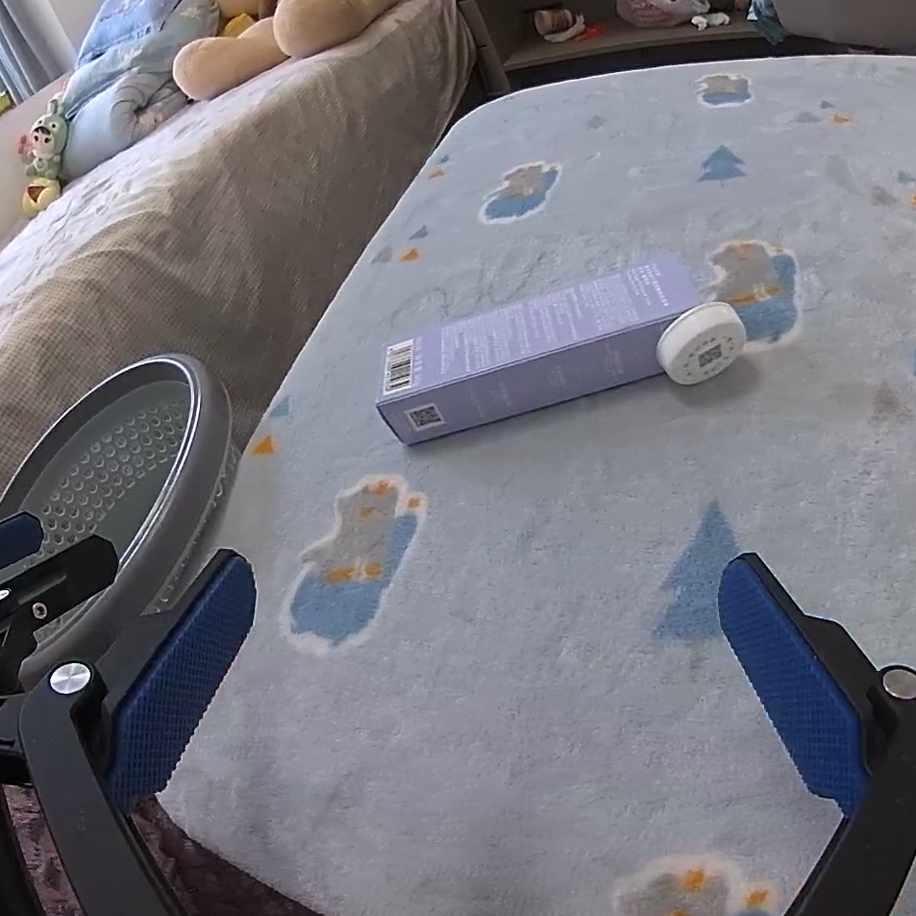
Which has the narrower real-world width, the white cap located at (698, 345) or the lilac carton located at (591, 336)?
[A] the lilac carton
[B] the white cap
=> [B]
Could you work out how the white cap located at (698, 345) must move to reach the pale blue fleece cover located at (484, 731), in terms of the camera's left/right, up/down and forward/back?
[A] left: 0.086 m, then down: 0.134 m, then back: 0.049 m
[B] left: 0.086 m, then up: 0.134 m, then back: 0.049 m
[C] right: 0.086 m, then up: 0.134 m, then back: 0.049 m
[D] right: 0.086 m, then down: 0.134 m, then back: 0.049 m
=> [A]
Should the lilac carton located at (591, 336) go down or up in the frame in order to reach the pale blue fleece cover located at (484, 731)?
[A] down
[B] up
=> [A]
